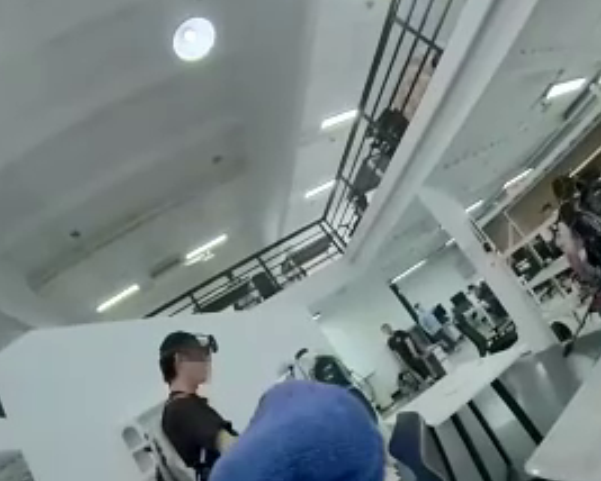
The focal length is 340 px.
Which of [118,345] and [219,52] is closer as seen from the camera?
[118,345]

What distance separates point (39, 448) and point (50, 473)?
1.058 feet

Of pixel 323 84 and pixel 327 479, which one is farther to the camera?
pixel 323 84

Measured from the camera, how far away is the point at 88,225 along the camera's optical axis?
5.096 metres

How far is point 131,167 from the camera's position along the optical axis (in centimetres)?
496.3

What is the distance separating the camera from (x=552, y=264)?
136.23 inches

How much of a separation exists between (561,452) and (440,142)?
11.695 ft

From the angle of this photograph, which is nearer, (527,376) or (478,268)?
(527,376)

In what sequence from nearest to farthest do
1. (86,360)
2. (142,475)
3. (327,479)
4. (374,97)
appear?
(327,479), (142,475), (86,360), (374,97)

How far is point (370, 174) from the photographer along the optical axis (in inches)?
206.19

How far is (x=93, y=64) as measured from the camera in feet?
11.651

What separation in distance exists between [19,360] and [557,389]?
18.614 feet

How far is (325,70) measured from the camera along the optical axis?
516.2cm

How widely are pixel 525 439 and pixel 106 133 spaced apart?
221.85 inches

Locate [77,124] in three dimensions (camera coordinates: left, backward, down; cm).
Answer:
(273.9, -390.4, -164.1)

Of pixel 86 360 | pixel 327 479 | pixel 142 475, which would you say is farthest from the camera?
pixel 86 360

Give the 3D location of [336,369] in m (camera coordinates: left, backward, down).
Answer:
(-0.339, -2.833, 1.113)

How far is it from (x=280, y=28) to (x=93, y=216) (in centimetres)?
395.9

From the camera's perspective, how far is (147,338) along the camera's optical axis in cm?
355.7

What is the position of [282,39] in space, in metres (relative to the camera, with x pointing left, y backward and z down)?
(0.187, -4.769, -2.861)

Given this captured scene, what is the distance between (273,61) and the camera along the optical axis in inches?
198.13

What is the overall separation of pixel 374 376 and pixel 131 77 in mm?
5806

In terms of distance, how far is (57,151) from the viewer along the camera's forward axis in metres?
3.935
